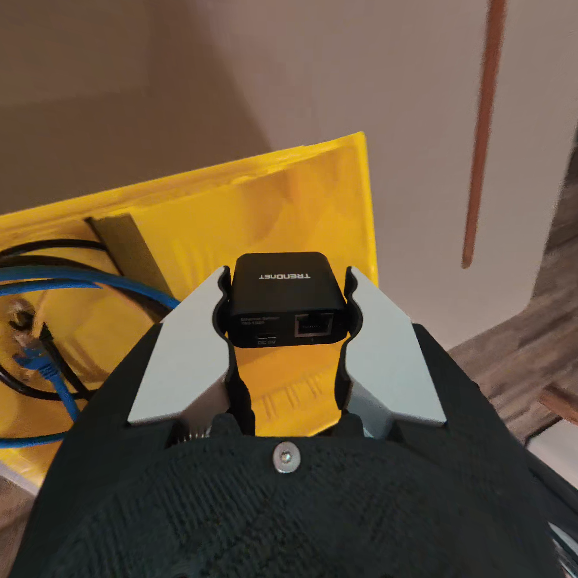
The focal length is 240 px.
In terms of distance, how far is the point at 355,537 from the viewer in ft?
0.131

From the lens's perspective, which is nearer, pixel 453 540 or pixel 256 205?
pixel 453 540

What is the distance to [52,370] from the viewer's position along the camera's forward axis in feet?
0.596

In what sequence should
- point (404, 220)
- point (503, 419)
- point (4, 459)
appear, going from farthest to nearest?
point (503, 419)
point (404, 220)
point (4, 459)

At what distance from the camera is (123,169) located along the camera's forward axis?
17.9 cm

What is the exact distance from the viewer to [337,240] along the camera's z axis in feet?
0.590

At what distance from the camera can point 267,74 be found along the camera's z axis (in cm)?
18.6

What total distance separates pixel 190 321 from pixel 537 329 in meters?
2.763

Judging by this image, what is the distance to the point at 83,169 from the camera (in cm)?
17.2

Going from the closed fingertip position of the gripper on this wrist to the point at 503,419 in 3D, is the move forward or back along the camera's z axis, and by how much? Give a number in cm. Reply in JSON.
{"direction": "forward", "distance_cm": 232.0}

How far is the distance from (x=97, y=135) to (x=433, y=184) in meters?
0.316

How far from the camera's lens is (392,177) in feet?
0.840

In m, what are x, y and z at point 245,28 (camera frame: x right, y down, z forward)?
(-0.031, -0.185, 0.172)

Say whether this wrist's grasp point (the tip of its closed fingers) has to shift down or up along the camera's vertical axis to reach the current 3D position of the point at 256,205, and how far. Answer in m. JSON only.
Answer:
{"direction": "up", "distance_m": 0.061}

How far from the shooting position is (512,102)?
0.882 ft

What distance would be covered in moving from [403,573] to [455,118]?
1.136 feet

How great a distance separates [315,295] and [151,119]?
0.179 metres

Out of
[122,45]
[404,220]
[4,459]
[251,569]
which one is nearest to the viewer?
[251,569]

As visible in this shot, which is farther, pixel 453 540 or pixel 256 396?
pixel 256 396

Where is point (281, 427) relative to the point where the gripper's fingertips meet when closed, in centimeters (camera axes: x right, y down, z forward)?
(-0.6, 13.6, 6.2)

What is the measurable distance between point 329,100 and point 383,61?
0.192ft

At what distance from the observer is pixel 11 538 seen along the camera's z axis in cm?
108.4

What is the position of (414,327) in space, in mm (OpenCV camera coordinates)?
(46, 14, 89)

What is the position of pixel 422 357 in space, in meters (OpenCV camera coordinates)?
(0.042, 0.022, 0.077)

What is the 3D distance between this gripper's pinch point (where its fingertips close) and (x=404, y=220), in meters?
0.199

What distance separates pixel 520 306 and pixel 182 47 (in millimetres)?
599

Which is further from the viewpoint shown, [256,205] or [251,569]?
[256,205]
